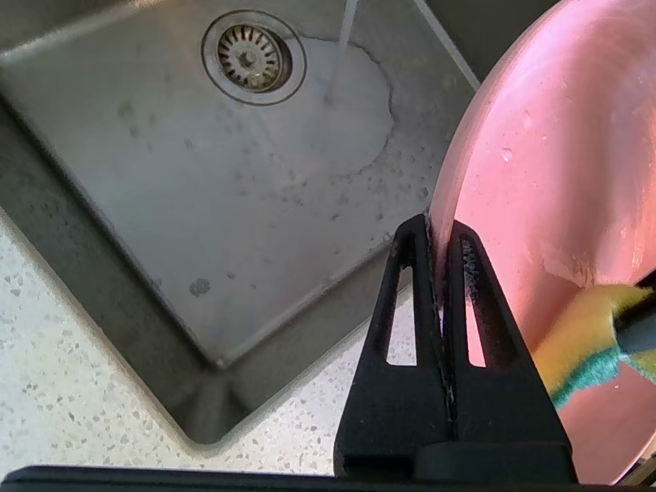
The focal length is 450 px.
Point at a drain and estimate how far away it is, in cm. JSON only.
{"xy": [253, 55], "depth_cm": 52.1}
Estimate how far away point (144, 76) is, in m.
0.47
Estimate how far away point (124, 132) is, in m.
0.46
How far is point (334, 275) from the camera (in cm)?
51.5
